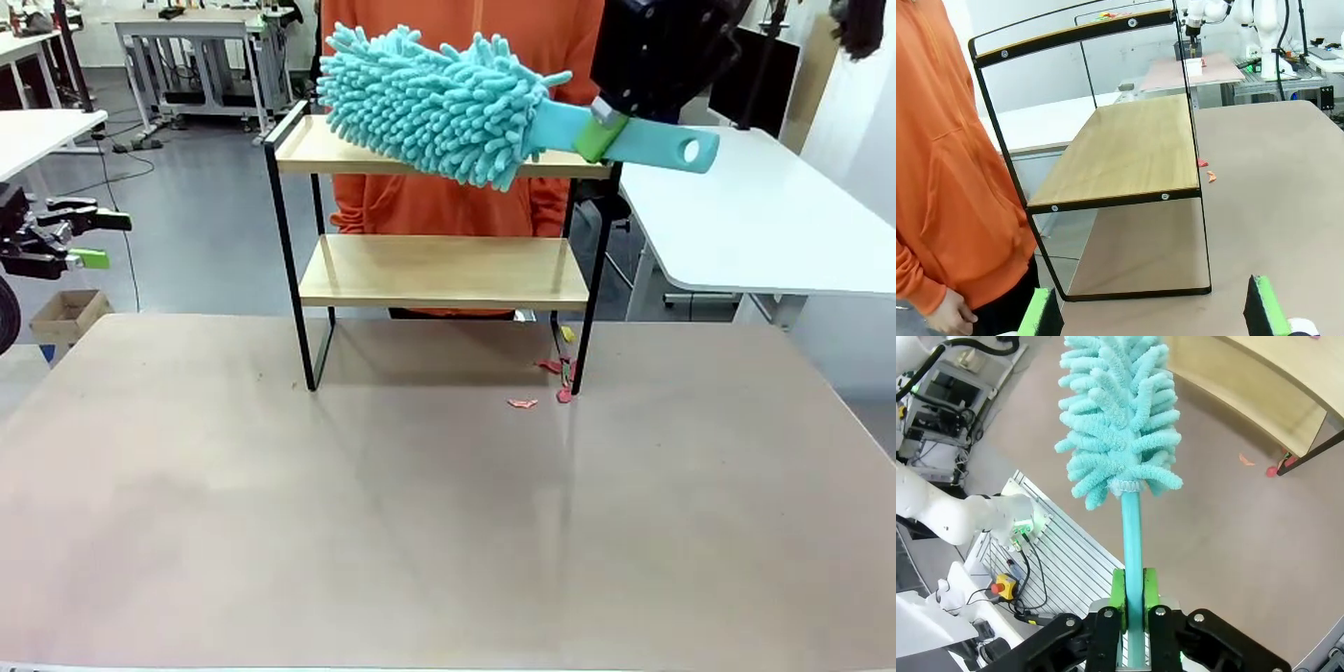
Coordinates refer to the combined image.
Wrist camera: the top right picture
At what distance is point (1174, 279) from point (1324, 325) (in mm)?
213

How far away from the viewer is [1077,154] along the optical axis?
0.508m

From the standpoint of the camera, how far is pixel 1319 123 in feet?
2.762

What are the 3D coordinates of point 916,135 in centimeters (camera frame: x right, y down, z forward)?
(-32.4, -5.5, 48.9)

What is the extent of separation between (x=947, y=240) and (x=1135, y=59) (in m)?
3.193

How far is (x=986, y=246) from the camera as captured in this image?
1.926 feet

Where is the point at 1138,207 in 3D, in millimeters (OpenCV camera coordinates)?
(34, 74, 647)

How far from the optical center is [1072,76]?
124.55 inches

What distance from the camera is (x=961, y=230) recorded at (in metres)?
0.553

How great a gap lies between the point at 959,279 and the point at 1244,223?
1.653 feet

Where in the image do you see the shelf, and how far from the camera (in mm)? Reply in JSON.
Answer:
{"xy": [1125, 152], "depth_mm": 475}

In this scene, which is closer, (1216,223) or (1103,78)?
(1216,223)

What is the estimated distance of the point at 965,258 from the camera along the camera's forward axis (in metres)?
0.561

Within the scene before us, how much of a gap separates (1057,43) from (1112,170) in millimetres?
180

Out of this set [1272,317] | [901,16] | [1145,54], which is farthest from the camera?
[1145,54]

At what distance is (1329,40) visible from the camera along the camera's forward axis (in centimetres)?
293.6

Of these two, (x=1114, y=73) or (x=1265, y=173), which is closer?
(x=1265, y=173)

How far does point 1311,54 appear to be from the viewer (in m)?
2.136
